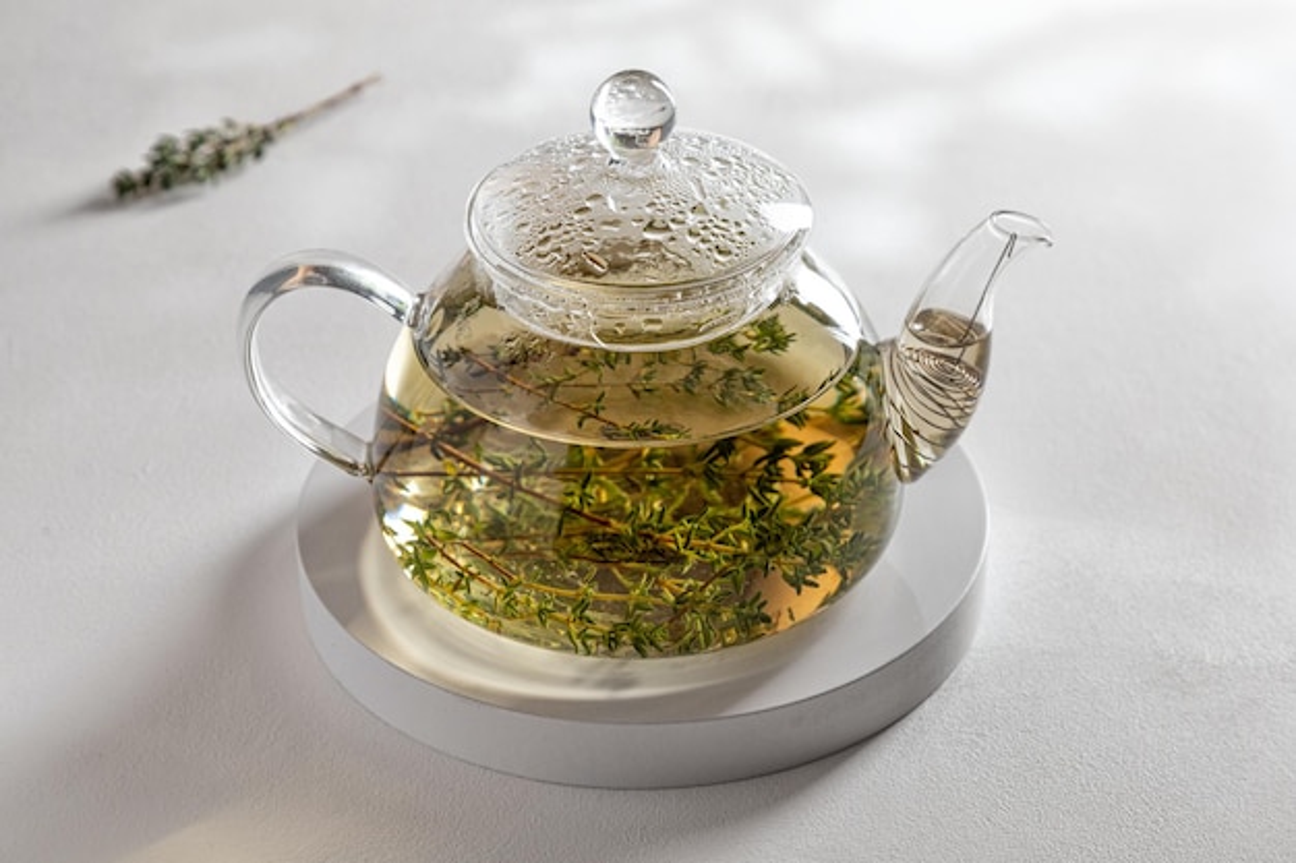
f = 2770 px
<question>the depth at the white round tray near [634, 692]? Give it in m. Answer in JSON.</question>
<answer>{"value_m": 0.680}</answer>
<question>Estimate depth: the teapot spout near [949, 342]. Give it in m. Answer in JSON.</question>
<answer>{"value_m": 0.684}</answer>
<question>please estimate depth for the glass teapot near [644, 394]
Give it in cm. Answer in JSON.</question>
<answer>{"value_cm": 66.7}</answer>
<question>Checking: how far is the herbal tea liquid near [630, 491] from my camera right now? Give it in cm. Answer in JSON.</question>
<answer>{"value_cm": 66.7}</answer>
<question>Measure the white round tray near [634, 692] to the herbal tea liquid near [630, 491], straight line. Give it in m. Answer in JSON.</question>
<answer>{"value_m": 0.051}</answer>
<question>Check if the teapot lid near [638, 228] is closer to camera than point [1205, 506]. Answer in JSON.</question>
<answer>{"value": true}</answer>
